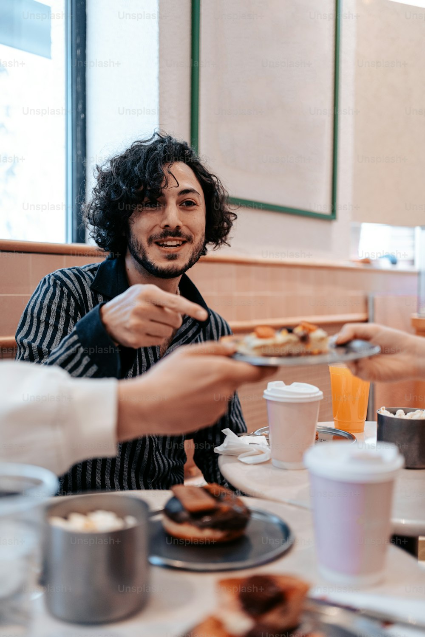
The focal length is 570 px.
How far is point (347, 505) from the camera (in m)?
0.751
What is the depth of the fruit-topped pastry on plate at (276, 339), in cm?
106.3
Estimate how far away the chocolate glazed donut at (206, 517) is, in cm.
83.9
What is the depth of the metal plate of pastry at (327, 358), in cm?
93.5
